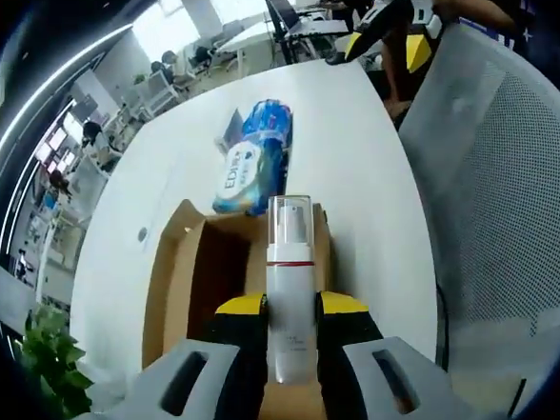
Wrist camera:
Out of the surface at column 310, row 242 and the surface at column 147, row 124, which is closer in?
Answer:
the surface at column 310, row 242
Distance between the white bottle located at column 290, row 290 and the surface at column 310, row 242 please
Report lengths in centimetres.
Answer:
3.0cm
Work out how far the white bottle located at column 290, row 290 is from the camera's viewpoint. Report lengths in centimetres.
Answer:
10.2cm
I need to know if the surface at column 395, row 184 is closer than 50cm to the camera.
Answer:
yes
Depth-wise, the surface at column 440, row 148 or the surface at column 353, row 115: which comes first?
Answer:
the surface at column 440, row 148
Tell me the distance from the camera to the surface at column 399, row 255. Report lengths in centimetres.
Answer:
23.5cm
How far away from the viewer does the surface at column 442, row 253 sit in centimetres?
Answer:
22.5cm
